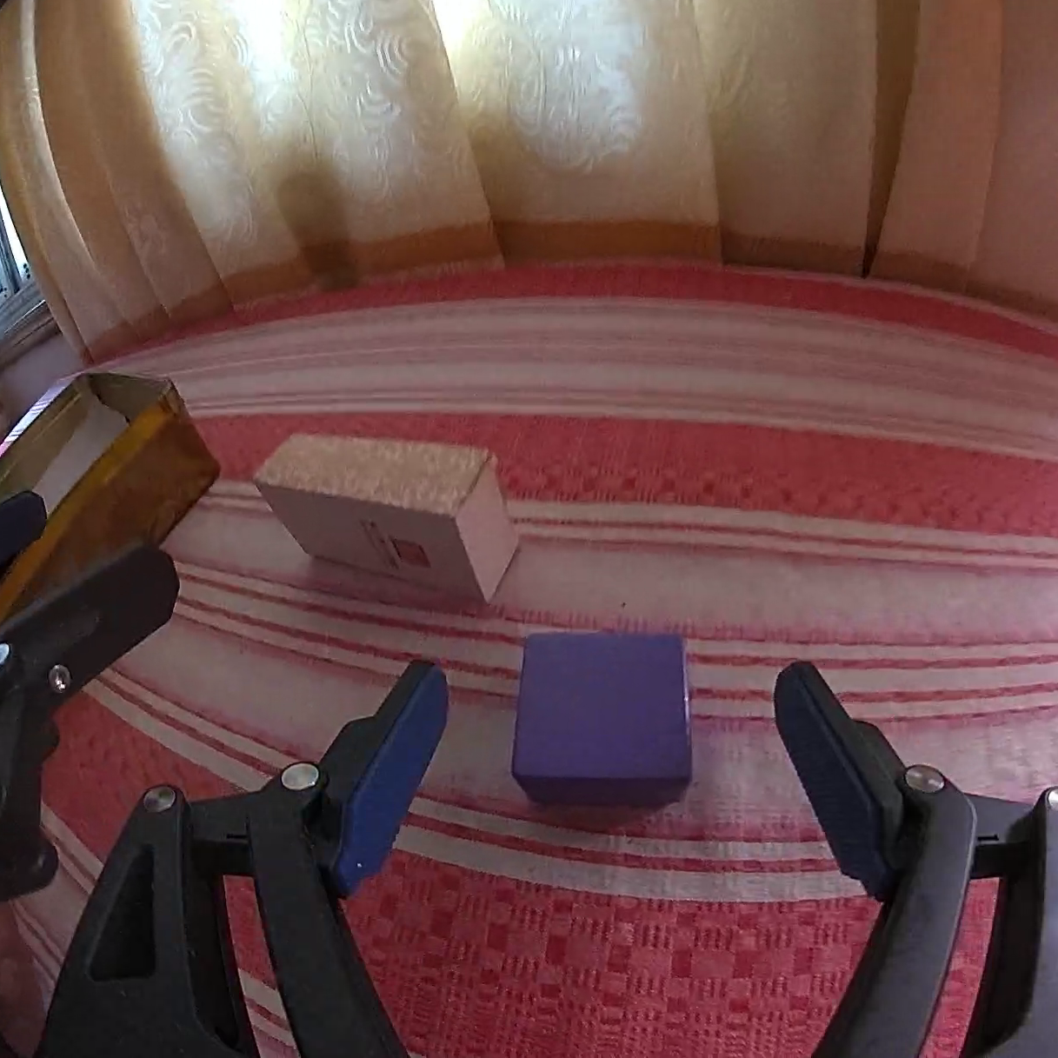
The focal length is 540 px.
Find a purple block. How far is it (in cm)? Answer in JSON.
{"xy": [603, 728], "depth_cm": 11.0}
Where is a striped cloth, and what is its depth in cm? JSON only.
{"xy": [864, 485], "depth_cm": 18.6}
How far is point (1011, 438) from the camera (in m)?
0.205
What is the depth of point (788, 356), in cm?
24.9
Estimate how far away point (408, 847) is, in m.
0.108
